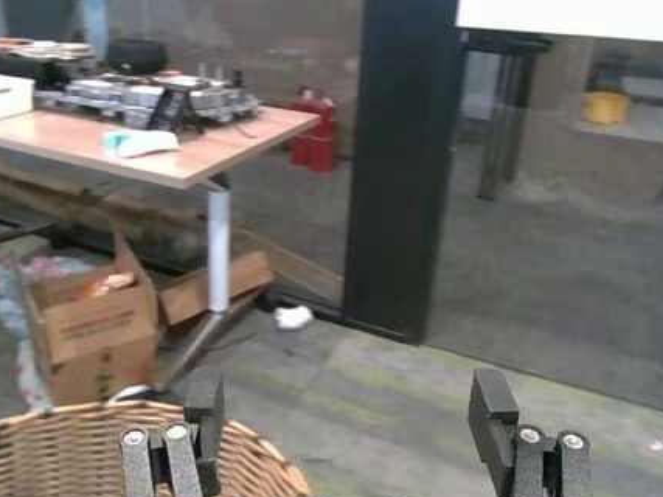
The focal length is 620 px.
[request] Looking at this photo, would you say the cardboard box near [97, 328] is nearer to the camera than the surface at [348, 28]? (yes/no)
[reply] Yes.
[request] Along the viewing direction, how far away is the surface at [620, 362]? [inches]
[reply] 55.9 inches.
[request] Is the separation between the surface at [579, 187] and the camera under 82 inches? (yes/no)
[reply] Yes.
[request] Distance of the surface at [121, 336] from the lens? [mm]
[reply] 1165 millimeters.
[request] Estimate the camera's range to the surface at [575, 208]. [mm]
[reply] 1321 millimeters.
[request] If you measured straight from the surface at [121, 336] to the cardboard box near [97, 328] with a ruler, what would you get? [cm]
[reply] 5.5 centimeters.
